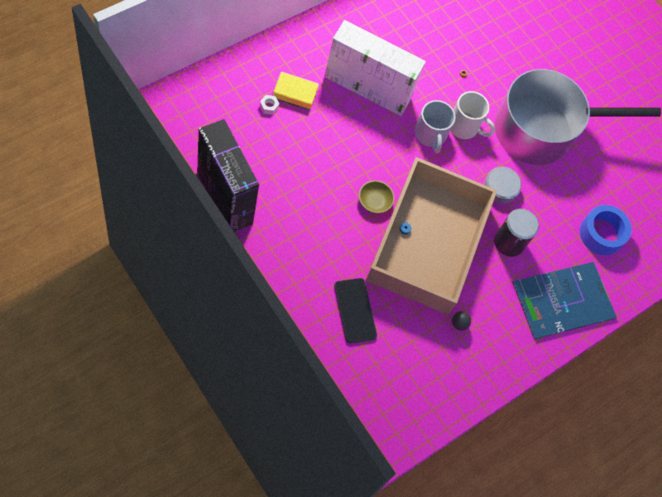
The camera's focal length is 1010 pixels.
Estimate depth: the phone at (355, 310).

7.3 feet

which one closer to camera, the box at (227, 175) or the mug at (471, 116)?

The box

Check whether the book at (563, 300) lies at a greater depth than point (611, 342). Yes or no?

No

Point (559, 277) — depth?

7.6 feet

camera to point (251, 141) distance pls

7.7 feet

